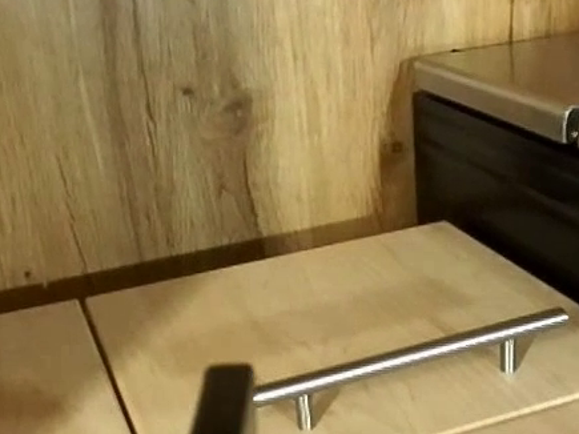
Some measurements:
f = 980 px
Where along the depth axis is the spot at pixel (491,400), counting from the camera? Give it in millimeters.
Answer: 543 millimeters.
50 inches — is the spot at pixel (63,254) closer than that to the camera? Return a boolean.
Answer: True
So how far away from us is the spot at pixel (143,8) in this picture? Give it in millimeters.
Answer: 758 millimeters.
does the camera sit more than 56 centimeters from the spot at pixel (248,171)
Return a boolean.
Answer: True
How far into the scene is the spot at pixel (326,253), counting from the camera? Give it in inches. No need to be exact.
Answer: 30 inches.
